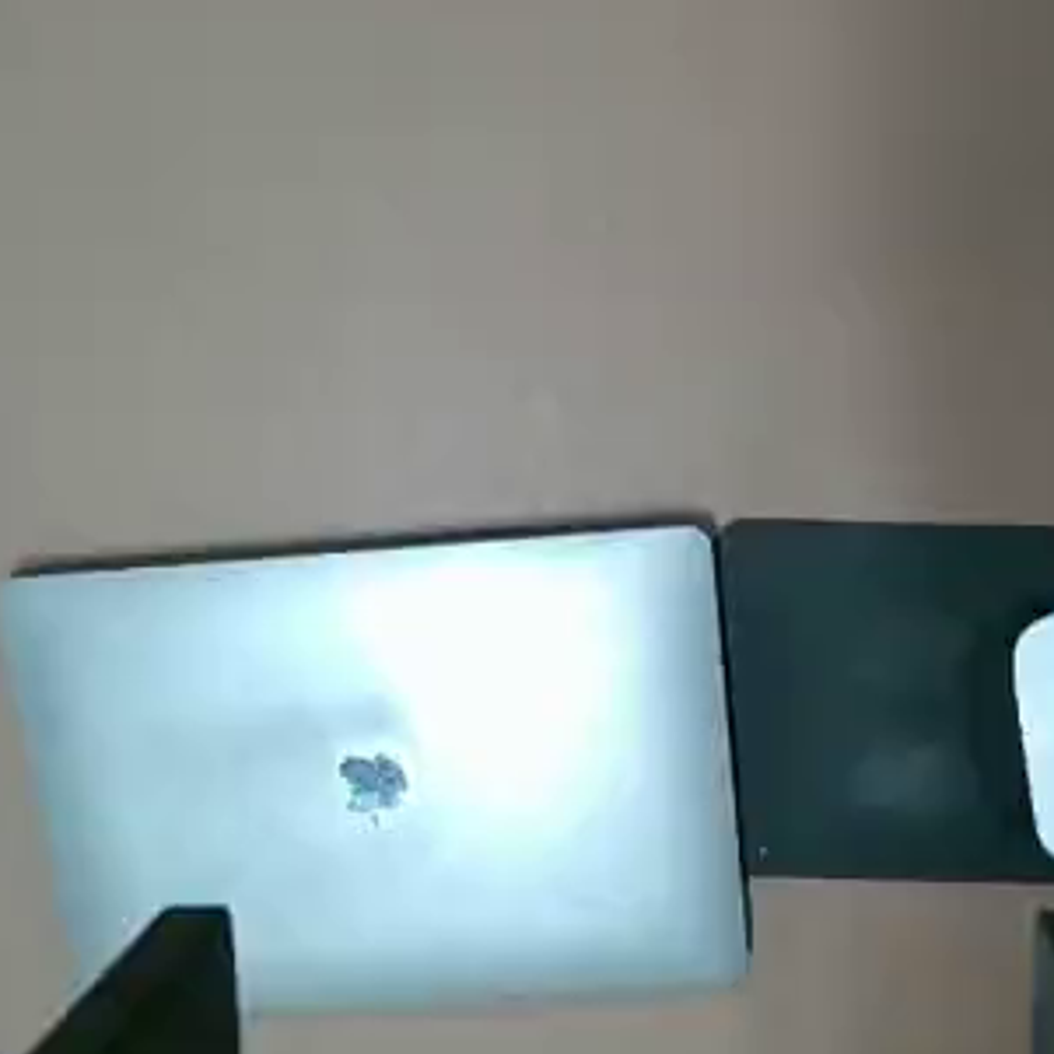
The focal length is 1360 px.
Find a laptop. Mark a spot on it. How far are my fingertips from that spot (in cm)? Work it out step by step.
Where the fingertips would meet: pixel (645, 929), depth: about 15.6 cm
Laptop: pixel (442, 765), depth: about 58.9 cm
Forward = object depth - fingertip depth = 58.9 - 15.6 = 43.3 cm
Right of the fingertips: about -11.0 cm
Down from the fingertips: about 6.9 cm
Straight-line distance = sqrt(forward^2 + right^2 + down^2) = sqrt(43.3^2 + (-11.0)^2 + 6.9^2) = 45.2 cm
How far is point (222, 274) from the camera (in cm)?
55.4
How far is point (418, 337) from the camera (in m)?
0.56
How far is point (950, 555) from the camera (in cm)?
57.4
